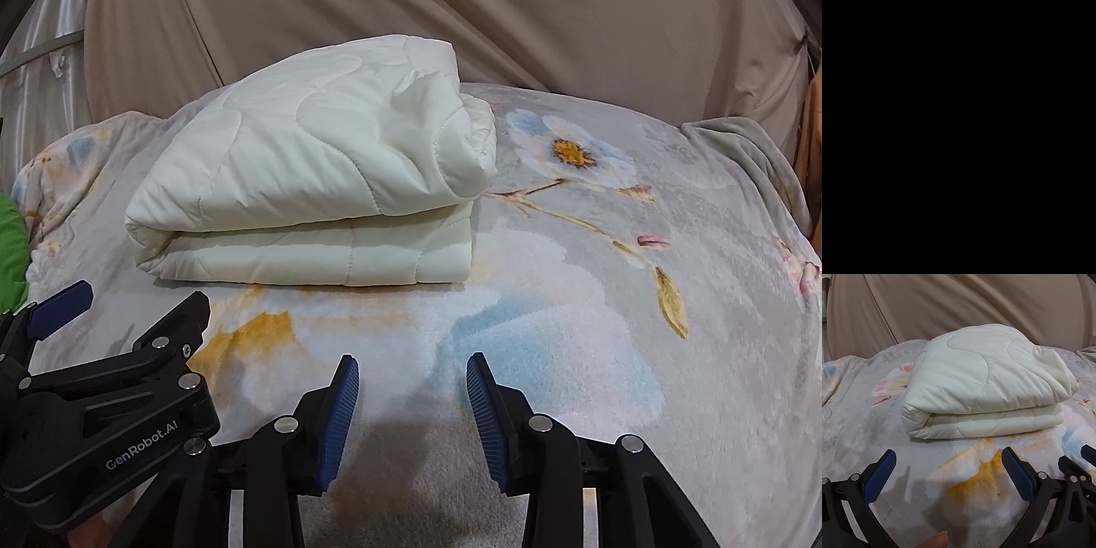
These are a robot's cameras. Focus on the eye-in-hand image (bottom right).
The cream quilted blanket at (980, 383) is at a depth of 125mm.
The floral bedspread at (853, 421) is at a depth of 233mm.
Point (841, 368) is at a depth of 375mm.
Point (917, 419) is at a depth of 137mm.
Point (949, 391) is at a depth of 124mm.
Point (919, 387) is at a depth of 130mm.
